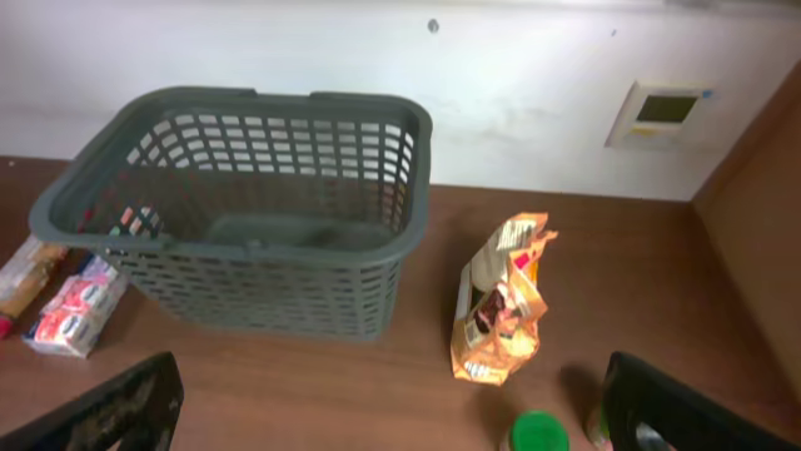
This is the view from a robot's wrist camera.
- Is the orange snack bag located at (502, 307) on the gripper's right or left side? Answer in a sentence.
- To line up with the orange snack bag located at (502, 307), the gripper must shift right.
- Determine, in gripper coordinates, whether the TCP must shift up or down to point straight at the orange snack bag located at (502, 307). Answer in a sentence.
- In gripper coordinates, pointing straight at the orange snack bag located at (502, 307) requires the gripper to move down.
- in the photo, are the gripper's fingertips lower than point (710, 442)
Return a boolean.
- False.
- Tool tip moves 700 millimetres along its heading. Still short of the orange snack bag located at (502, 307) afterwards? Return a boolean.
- false
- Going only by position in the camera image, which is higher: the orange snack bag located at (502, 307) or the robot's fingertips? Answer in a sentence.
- The orange snack bag located at (502, 307) is higher in the camera image.
